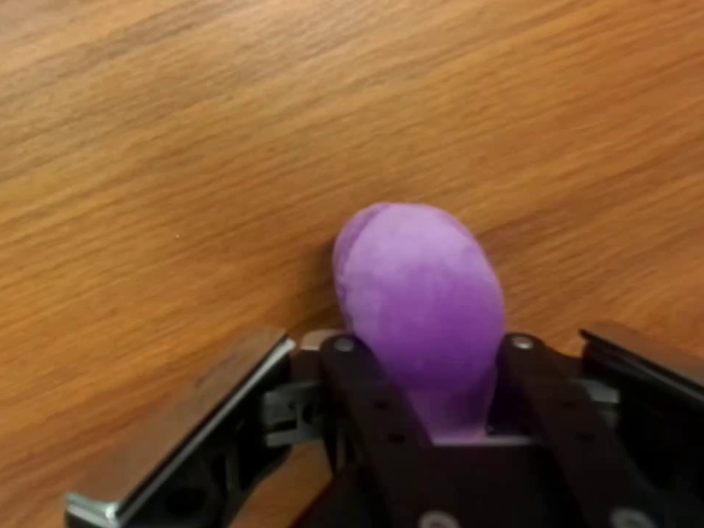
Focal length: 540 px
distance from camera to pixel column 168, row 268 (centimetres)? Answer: 16.1 centimetres.
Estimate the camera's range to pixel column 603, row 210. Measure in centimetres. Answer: 18.8 centimetres.
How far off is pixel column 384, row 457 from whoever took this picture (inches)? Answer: 3.3 inches.
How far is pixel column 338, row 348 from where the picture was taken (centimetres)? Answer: 12.7 centimetres.
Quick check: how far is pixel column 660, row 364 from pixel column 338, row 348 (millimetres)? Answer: 71 millimetres.
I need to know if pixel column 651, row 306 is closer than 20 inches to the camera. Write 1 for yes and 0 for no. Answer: 1
